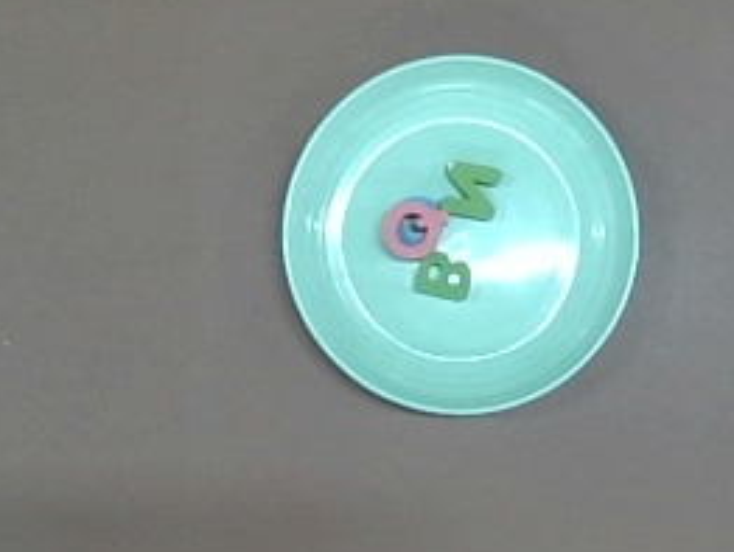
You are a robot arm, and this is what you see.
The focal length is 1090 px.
The green plate is approximately 197 millimeters in width.
In camera coordinates, the green plate has a depth of 618 millimeters.
